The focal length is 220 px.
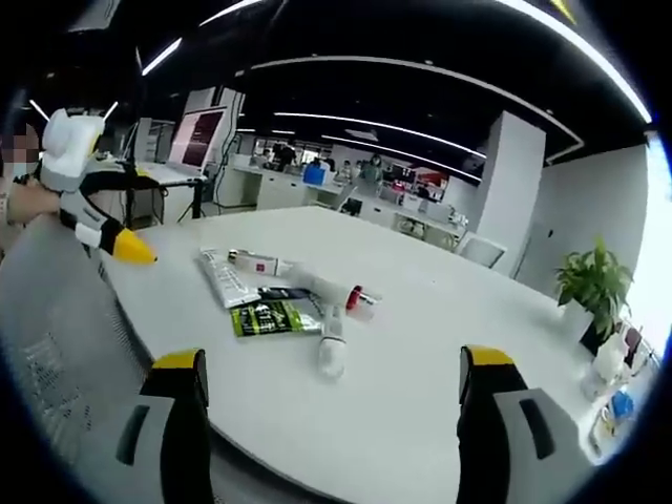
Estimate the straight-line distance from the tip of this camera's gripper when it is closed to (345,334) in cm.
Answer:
19.3

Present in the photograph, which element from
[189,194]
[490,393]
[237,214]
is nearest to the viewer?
[490,393]

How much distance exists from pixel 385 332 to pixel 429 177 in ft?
15.336

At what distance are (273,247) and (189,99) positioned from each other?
452.6 centimetres

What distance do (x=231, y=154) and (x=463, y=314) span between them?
402.5 cm

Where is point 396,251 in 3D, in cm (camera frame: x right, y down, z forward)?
(23.2, -0.3, 79.6)

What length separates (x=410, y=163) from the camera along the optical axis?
433.5 centimetres

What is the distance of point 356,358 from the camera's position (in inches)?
10.46

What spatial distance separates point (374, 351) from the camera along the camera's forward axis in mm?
286

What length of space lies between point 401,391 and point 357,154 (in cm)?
512.1

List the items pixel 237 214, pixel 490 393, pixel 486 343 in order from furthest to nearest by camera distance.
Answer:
pixel 237 214 > pixel 486 343 > pixel 490 393

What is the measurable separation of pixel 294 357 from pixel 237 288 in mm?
144

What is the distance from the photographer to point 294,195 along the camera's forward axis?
9.282ft

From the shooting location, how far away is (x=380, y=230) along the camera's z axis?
42.89 inches

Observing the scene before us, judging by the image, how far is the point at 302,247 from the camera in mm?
604

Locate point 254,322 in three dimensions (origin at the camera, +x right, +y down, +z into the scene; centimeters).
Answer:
(-10.6, 9.5, 27.5)

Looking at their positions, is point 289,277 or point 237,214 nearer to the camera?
point 289,277

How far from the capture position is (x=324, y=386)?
0.212m

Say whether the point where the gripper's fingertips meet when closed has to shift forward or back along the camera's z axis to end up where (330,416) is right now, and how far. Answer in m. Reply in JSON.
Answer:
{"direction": "forward", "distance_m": 0.049}

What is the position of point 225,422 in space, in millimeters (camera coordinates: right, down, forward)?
(-97, 153, 137)

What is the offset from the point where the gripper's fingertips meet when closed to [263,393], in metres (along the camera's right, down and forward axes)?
(-0.083, 0.088, 0.056)

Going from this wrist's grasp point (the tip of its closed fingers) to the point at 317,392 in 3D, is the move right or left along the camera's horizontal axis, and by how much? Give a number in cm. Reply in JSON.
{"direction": "left", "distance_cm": 2.8}

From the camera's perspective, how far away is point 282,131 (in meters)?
4.740

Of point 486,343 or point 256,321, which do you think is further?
point 486,343

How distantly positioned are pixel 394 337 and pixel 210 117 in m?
0.805

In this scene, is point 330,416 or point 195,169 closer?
point 330,416

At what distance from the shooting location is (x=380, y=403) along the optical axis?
20.1 cm
